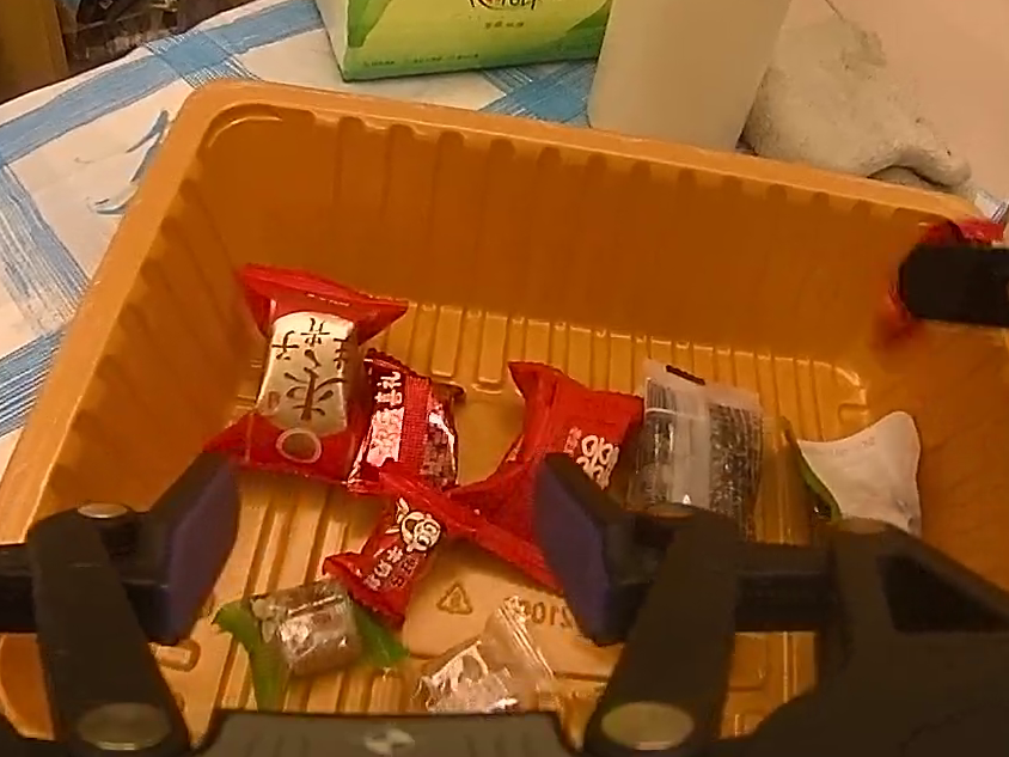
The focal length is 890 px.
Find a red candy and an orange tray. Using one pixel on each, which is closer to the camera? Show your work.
Red candy: at (306, 422), depth: about 24.5 cm
Orange tray: at (579, 249), depth: about 28.3 cm
Depths: 24.5 < 28.3
Closer: red candy
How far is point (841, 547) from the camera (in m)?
0.08
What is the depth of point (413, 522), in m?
0.23
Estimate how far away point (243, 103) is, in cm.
27.4
